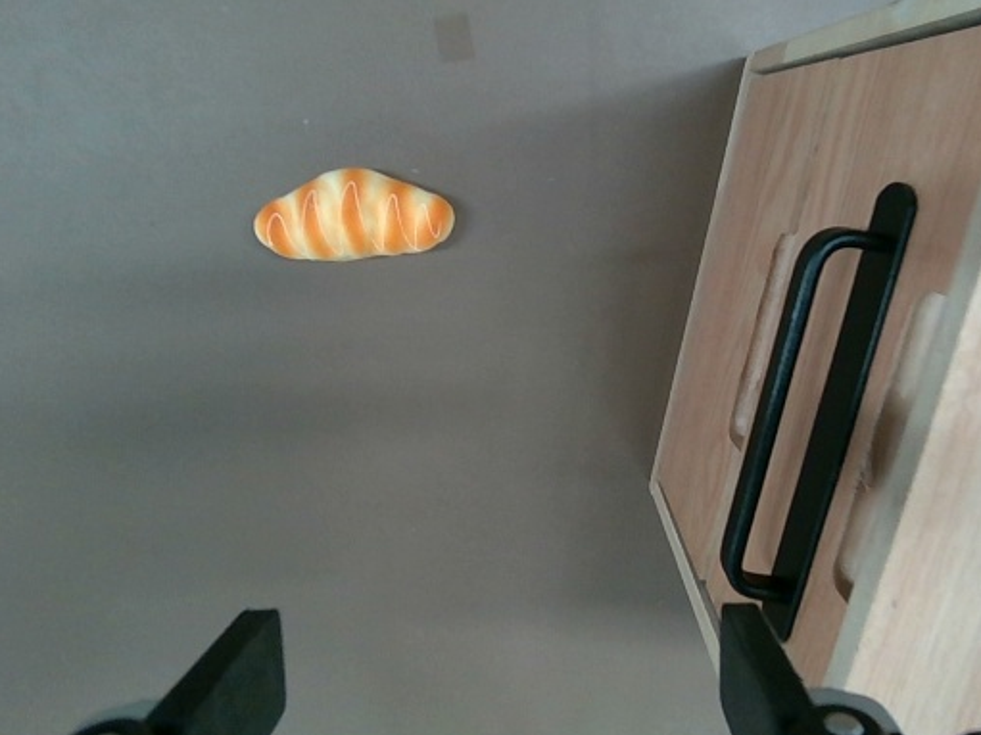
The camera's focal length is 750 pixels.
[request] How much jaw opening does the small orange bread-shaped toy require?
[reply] 0.060 meters
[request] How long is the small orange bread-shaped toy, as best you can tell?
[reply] 0.133 meters
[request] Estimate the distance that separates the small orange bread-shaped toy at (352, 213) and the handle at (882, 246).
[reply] 0.344 meters
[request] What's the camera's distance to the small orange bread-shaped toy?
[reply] 0.503 meters
